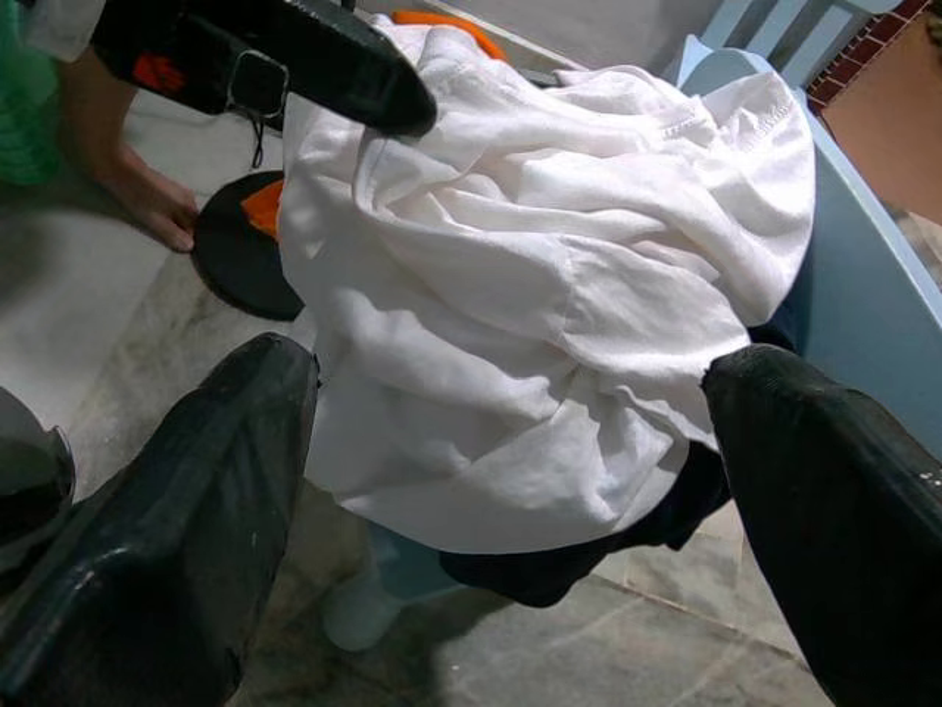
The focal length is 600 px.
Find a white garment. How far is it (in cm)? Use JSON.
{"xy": [524, 279], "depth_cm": 23.8}
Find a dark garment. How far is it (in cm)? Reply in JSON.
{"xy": [835, 489], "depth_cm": 6.9}
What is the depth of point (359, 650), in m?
0.755
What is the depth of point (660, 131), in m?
0.371
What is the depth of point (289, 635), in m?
0.750
